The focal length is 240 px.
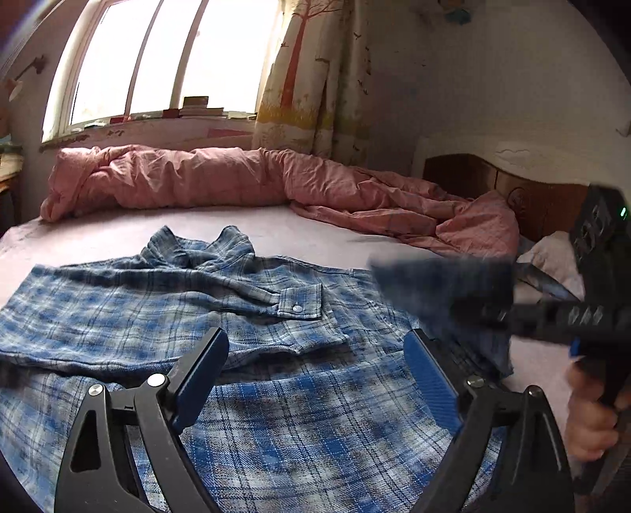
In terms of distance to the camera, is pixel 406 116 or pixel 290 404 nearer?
pixel 290 404

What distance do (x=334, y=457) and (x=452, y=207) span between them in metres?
0.734

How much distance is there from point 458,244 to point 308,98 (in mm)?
812

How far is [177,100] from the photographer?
87.9 cm

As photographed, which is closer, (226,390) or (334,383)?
(226,390)

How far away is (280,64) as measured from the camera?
78.5cm

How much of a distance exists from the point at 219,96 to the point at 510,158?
1.480 m

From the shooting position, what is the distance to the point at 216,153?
0.726m

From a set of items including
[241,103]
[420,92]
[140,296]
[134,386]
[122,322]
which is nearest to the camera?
[134,386]

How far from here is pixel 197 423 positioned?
0.125 metres

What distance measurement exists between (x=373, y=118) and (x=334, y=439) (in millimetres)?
1422

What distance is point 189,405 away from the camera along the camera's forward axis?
6.2 cm

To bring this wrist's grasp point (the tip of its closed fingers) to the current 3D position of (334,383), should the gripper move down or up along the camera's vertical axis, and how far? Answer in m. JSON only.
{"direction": "down", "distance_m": 0.058}

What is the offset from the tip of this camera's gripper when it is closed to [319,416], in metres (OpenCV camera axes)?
(0.004, 0.075, 0.018)

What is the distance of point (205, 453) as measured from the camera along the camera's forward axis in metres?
0.104

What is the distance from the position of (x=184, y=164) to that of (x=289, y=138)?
0.465 m

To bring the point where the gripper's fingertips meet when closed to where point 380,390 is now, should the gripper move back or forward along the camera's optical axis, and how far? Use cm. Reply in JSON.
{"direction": "forward", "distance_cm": 4.6}

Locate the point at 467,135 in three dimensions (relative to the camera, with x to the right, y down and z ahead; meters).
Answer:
(0.833, -0.695, 0.992)

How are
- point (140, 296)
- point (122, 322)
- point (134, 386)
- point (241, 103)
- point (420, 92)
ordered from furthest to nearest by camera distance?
point (420, 92) > point (241, 103) > point (140, 296) > point (122, 322) > point (134, 386)

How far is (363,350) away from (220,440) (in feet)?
0.545

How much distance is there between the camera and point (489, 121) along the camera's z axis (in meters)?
0.861

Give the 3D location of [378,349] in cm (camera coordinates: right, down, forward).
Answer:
(6.8, 9.2, 24.0)

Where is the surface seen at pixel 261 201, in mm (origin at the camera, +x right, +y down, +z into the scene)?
(-183, -212, 796)

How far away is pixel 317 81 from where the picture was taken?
32.13 inches

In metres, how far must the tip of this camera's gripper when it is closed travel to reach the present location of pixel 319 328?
0.139

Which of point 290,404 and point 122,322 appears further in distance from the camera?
point 122,322

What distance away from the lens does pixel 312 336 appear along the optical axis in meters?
0.244
